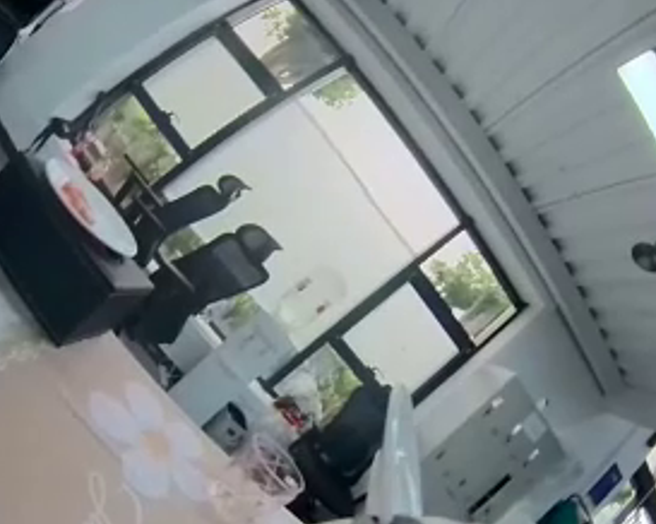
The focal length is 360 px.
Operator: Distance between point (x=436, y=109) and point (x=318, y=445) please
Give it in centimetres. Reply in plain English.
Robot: The estimated distance from point (x=318, y=445) to point (x=436, y=109) is 252.8 centimetres.
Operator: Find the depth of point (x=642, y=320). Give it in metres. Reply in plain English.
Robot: Point (x=642, y=320) is at a depth of 2.045 metres.
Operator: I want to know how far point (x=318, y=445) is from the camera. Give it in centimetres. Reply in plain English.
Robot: The distance from the camera to point (x=318, y=445) is 215.1 centimetres.
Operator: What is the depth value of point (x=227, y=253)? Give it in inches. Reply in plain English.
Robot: Measured from the camera, point (x=227, y=253) is 76.1 inches away.
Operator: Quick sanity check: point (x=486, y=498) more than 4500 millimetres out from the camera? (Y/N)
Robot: N.
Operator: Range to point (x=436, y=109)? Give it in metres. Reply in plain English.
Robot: From where the picture was taken, point (x=436, y=109) is about 2.605 metres away.
